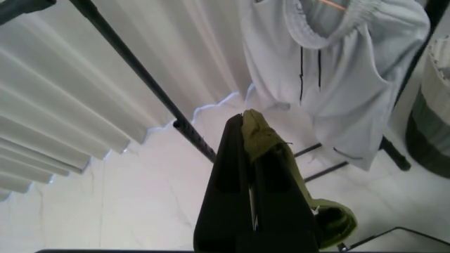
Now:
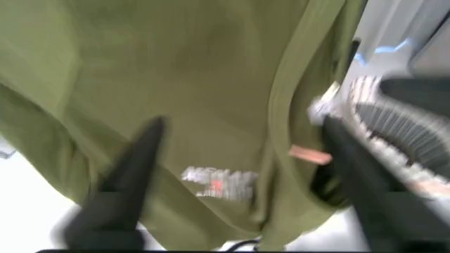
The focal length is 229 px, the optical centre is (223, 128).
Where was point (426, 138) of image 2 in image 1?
out of view
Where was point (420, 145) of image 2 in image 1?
out of view
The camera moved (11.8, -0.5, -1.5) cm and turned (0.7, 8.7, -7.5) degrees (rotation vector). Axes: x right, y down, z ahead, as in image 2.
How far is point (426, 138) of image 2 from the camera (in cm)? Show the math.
Match in image 1: out of view, so can't triangulate
Estimated depth ≈ 98.3 cm
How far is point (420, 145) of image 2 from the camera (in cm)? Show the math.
Match in image 1: out of view, so can't triangulate
Estimated depth ≈ 101.1 cm
